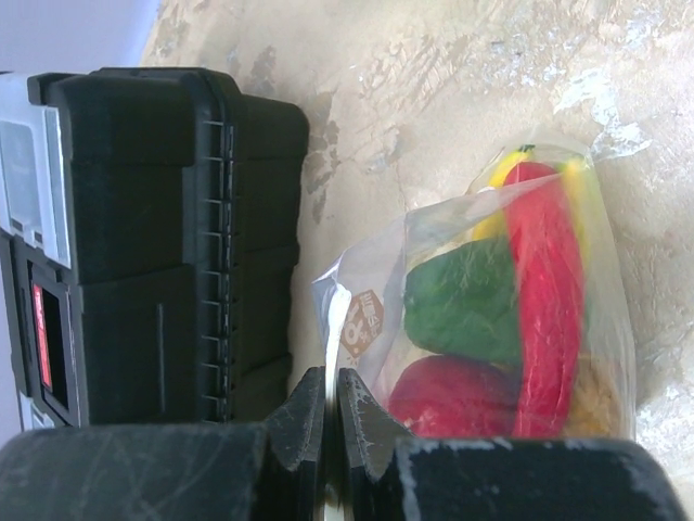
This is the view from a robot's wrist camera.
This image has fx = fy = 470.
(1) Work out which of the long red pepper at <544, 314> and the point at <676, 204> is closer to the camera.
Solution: the long red pepper at <544, 314>
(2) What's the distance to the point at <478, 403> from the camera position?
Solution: ~203 mm
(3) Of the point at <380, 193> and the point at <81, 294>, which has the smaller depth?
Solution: the point at <81, 294>
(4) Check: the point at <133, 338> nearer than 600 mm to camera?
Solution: yep
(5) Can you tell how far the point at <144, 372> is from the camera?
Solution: ~353 mm
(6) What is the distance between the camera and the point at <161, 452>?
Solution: ~33 mm
